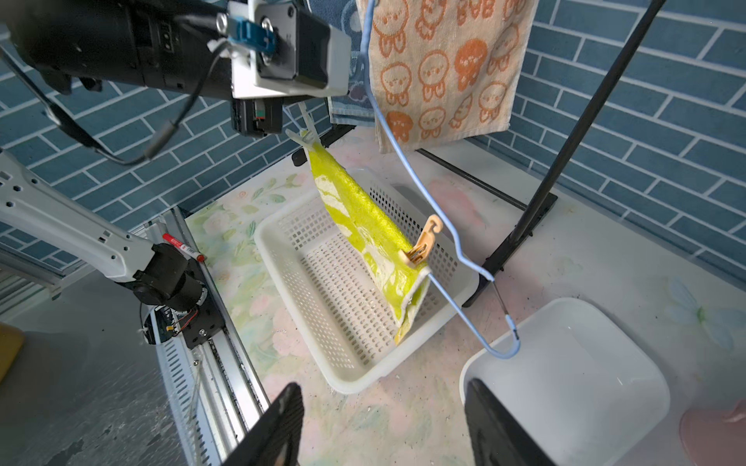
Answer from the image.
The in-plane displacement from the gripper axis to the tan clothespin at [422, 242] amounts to 4 centimeters to the right and 3 centimeters down.
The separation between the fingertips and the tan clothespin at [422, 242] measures 18 centimeters.
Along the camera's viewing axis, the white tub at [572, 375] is 40 centimeters out.
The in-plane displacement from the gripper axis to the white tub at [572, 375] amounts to 30 centimeters to the right and 26 centimeters down.
